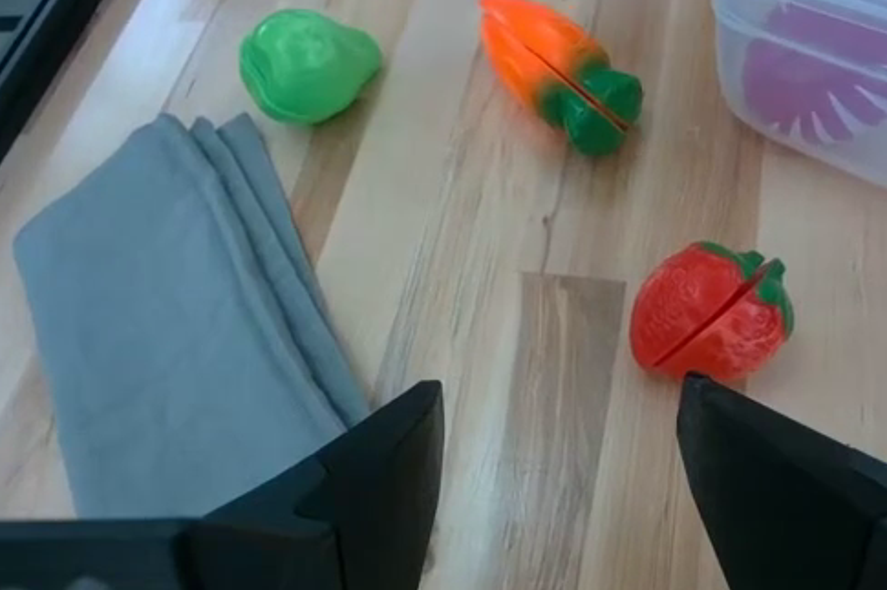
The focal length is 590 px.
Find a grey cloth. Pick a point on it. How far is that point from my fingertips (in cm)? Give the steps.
Where the fingertips would meet: at (556, 404), depth ~ 11.0 cm
Grey cloth: at (205, 386), depth ~ 22.3 cm
Forward = object depth - fingertip depth = 22.3 - 11.0 = 11.3 cm
Right of the fingertips ~ -12.2 cm
Down from the fingertips ~ 1.3 cm
Straight-line distance = sqrt(forward**2 + right**2 + down**2) = sqrt(11.3**2 + (-12.2)**2 + 1.3**2) = 16.7 cm
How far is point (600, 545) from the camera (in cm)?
18.7
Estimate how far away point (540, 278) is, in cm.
22.9
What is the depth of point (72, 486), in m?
0.23
